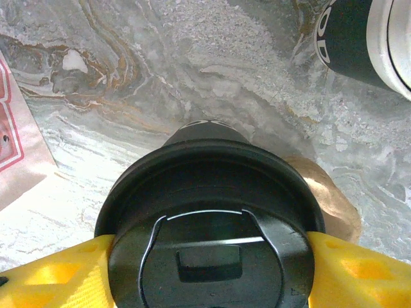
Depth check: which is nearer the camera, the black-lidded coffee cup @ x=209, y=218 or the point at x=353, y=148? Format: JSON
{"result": "black-lidded coffee cup @ x=209, y=218"}
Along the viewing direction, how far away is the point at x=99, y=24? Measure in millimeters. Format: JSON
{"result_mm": 205}
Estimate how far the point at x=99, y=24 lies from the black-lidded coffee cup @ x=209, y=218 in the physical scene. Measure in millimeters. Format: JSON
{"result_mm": 202}
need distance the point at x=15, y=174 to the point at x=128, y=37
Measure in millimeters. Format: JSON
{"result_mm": 146}
